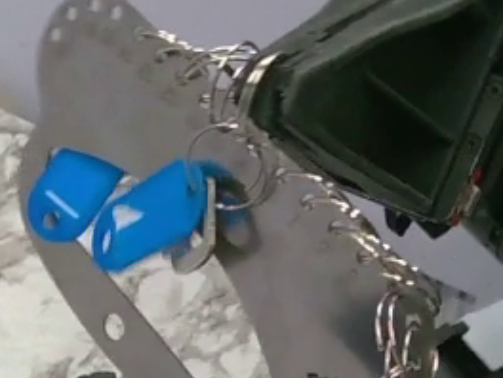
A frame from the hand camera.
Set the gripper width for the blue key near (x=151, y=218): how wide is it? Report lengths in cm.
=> 2.1
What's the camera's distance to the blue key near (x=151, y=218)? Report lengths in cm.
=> 20.3
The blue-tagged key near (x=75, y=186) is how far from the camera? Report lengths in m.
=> 0.219
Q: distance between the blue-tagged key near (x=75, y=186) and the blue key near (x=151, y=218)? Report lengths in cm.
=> 3.1
